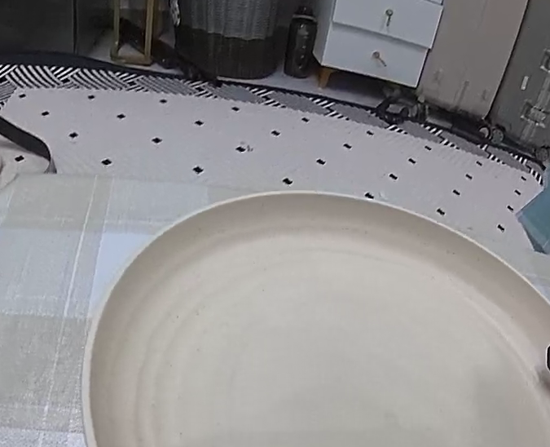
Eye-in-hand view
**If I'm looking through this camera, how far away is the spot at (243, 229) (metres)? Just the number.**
0.201

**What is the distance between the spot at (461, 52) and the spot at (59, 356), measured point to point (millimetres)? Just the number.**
1676

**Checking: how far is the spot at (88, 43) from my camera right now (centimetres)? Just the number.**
149.3

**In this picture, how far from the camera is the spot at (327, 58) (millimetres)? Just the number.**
1583

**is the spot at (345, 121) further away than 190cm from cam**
No.

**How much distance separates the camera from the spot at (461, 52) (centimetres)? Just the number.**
156.7

